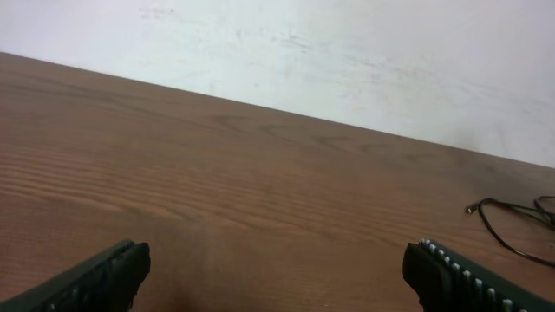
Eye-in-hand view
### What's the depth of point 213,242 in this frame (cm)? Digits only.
29.0

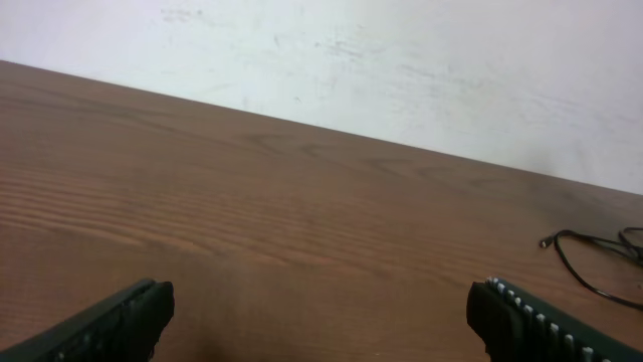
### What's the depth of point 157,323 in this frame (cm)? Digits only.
9.2

